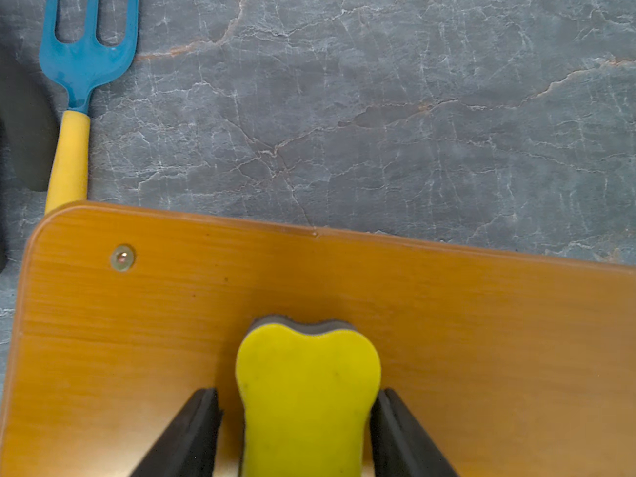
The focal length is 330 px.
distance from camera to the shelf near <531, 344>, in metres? I'd say 0.117 metres.
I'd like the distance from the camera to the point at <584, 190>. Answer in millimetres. Approximately 282 millimetres.
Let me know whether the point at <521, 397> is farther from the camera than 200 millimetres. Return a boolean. false
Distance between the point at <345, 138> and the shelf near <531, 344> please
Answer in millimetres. Best guess: 186 millimetres.
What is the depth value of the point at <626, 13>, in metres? Roughly 0.294 metres from the viewpoint.
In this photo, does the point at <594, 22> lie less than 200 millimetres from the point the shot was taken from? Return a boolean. false
